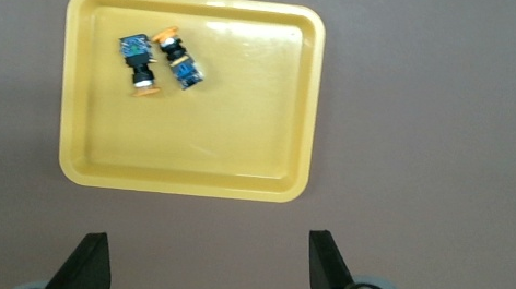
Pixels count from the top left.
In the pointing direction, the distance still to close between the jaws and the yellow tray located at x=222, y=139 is 0.421 metres.
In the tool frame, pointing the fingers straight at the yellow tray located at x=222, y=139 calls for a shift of 0.004 metres to the left and 0.056 metres down.
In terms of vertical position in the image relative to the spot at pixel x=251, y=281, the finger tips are further up.
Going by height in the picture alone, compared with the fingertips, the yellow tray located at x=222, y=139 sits higher.
